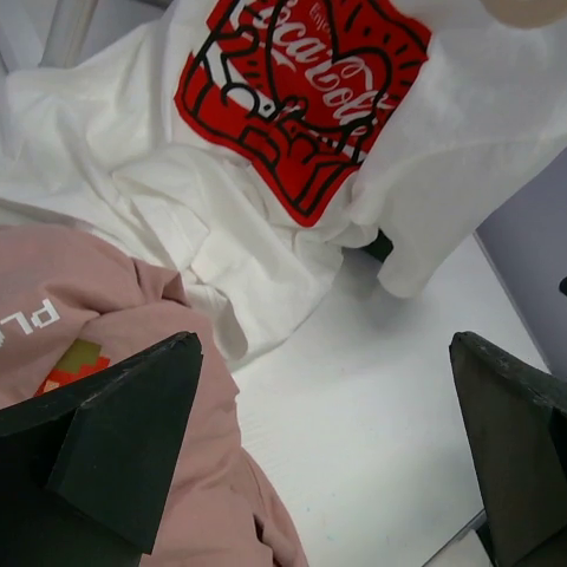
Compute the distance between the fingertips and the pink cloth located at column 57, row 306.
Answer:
0.187 m
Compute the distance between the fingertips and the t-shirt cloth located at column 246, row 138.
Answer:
0.400 m
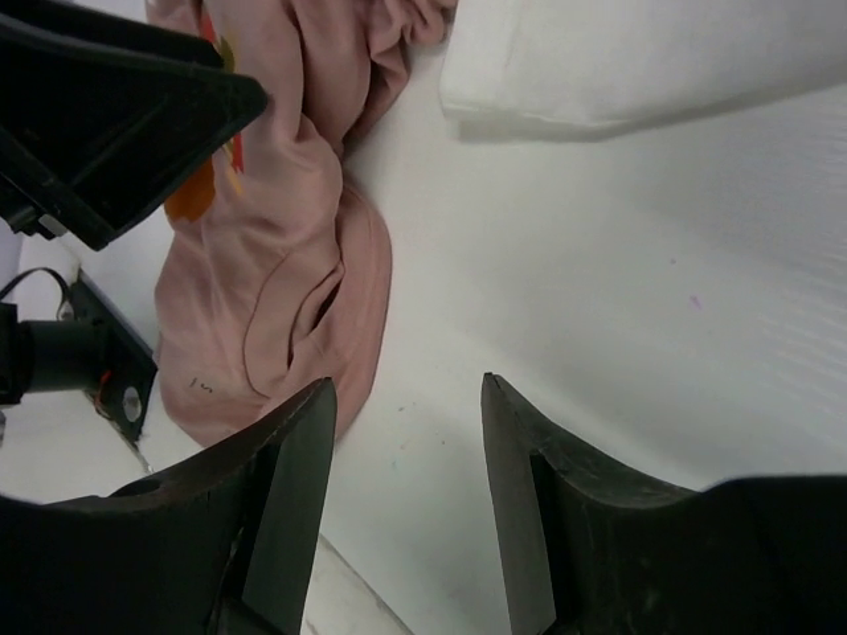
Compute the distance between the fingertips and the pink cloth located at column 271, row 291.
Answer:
0.147 m
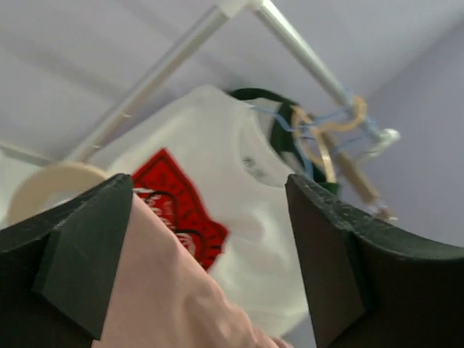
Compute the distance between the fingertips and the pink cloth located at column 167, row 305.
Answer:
0.087 m
